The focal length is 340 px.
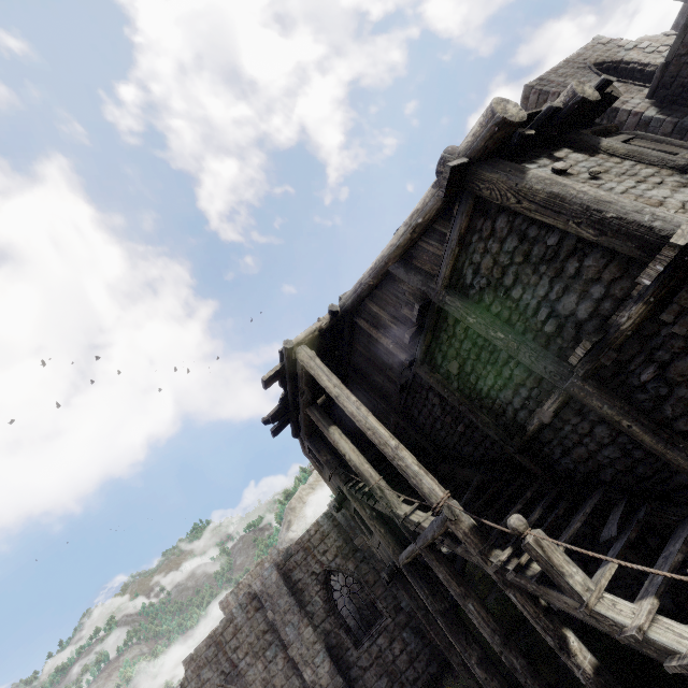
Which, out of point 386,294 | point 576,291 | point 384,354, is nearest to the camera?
point 576,291

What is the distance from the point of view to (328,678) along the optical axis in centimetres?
1402

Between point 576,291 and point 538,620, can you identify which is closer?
point 576,291

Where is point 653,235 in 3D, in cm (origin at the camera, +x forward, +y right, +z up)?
(389, 350, 122)

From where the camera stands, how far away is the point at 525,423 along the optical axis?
6840mm

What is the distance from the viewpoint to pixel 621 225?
4082 millimetres

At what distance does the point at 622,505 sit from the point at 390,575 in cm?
773

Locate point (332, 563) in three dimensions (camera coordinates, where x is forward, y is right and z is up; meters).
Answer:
(16.02, -0.53, -10.23)

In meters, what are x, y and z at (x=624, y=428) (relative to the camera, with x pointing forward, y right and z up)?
(5.15, 4.19, -1.26)

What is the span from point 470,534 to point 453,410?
299 cm

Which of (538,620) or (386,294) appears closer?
(538,620)

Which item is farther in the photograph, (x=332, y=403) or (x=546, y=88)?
(x=546, y=88)

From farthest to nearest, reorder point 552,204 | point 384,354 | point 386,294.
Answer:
1. point 384,354
2. point 386,294
3. point 552,204

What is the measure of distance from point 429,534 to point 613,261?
244 inches

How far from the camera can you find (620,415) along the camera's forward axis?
5.10m

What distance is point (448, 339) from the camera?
763cm

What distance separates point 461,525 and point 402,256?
5494mm

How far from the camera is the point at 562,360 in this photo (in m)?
5.61

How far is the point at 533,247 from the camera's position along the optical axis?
523cm

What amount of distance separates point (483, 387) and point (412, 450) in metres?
4.42

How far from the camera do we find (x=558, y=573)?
4711 mm

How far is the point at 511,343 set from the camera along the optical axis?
20.1ft

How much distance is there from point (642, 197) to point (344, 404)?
635cm
